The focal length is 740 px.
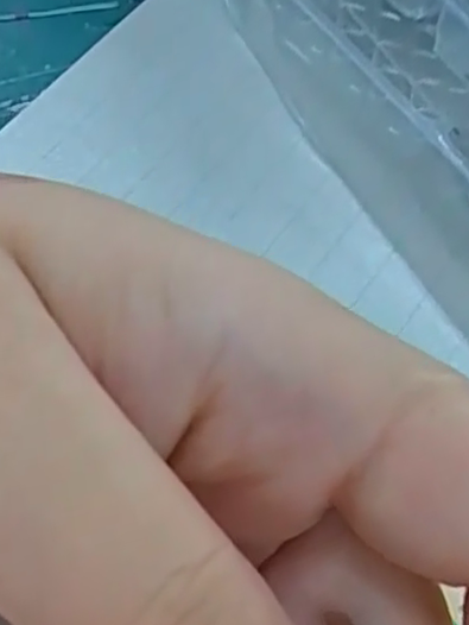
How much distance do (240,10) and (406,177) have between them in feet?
0.236

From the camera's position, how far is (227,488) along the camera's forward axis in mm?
82

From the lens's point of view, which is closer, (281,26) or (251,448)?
(251,448)

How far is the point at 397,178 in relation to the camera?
0.184 meters

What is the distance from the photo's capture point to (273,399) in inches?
2.97

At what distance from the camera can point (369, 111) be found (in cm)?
19.0

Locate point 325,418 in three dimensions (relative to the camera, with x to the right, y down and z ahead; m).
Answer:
(0.009, 0.011, 0.077)

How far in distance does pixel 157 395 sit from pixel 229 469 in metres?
0.012

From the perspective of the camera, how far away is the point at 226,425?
3.03 inches

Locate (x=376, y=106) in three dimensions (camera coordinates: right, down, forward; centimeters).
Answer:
(3.6, -5.2, 18.9)

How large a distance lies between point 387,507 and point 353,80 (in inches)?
5.60

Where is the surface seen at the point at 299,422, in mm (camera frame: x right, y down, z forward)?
(7, 11, 76)

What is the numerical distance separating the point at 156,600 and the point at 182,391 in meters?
0.022

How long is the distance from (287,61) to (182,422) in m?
0.152

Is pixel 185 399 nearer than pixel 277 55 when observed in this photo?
Yes

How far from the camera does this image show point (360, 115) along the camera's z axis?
7.57 inches

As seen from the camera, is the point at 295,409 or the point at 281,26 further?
the point at 281,26

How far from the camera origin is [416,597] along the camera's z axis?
0.089 meters

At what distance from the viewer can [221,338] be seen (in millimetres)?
75

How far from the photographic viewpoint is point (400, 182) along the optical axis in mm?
184
